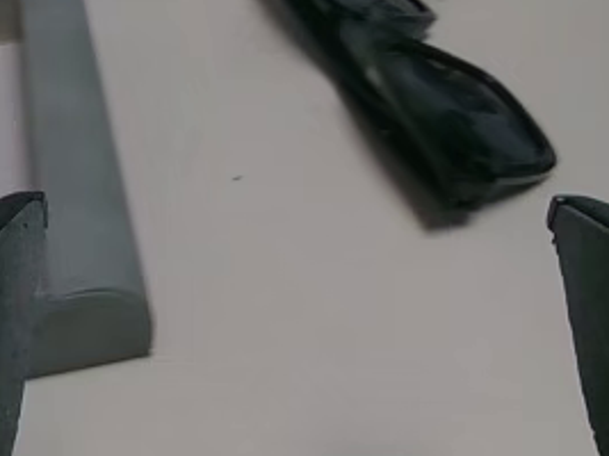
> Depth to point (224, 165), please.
The camera sees point (224, 165) at a depth of 26 cm.
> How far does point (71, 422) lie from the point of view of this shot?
Point (71, 422) sits 20 cm from the camera.
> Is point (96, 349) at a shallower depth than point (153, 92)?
Yep
